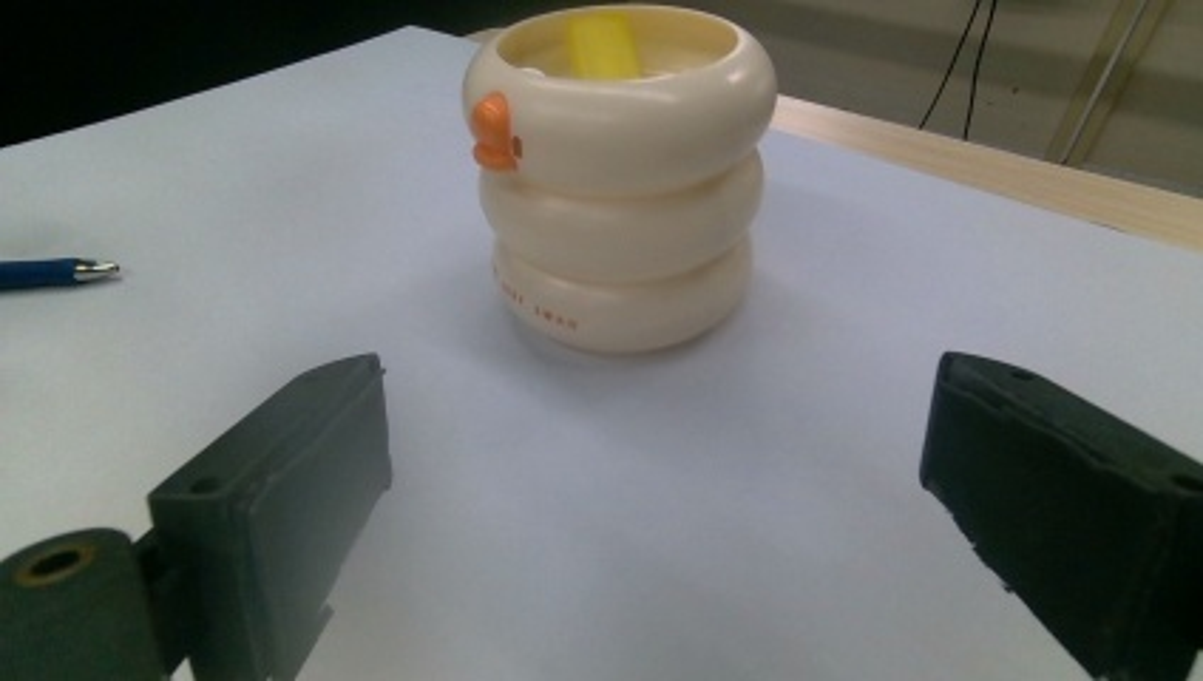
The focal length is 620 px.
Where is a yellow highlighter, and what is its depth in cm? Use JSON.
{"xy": [602, 52], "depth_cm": 22.8}
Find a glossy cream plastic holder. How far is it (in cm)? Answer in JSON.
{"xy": [619, 92], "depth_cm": 17.0}
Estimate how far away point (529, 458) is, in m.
0.197
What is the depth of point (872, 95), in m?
1.353
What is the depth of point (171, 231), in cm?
31.0
